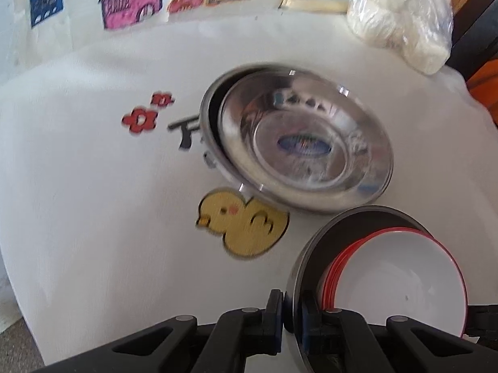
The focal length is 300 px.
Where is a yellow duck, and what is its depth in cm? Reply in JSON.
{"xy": [251, 226], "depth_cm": 22.6}
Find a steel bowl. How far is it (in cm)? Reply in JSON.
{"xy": [293, 132], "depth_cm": 26.8}
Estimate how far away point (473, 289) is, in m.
0.293
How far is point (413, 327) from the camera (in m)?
0.088
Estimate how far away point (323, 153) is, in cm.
27.0
